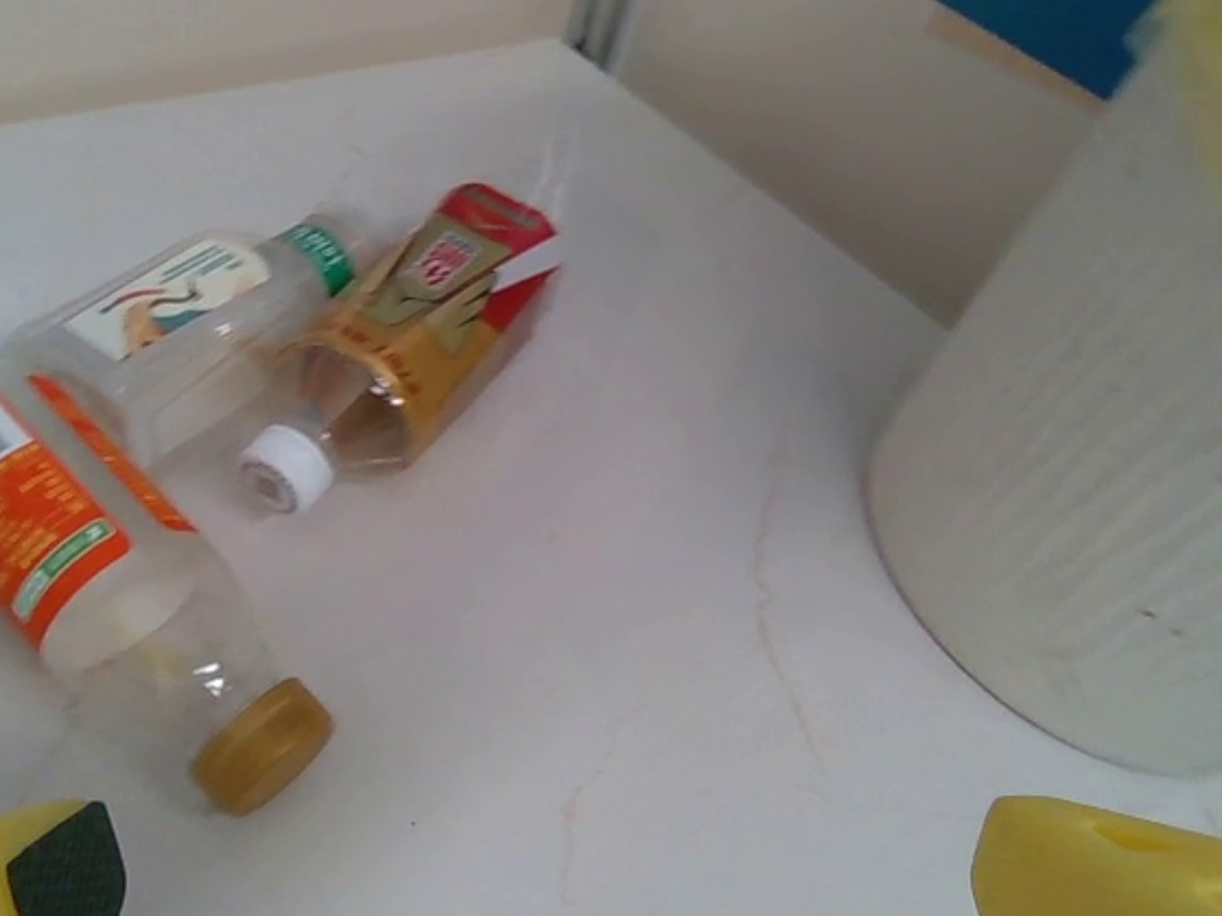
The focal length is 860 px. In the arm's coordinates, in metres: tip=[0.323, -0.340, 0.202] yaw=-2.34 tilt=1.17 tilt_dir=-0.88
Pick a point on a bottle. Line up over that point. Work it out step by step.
Bottle: at (127, 606)
Where the gripper would land: below the image
Gap right in the image: about -0.087 m
Gap up in the image: about 0.104 m
Image right, in the arm's axes = (cos(yaw), sin(yaw)) = (cos(-2.34), sin(-2.34)) = (-0.696, -0.718)
Image up, in the arm's axes = (-sin(yaw), cos(yaw)) = (0.718, -0.696)
Move = gap right * image right + gap up * image up = -0.087 * (-0.696, -0.718) + 0.104 * (0.718, -0.696) = (0.135, -0.010) m
New position = tip + move = (0.323, -0.340) + (0.135, -0.010) = (0.458, -0.350) m
Length of the move = sqrt(0.135^2 + (-0.010)^2) = 0.135 m
Already lined up (within 0.02 m)? 0.135 >= 0.02, so no
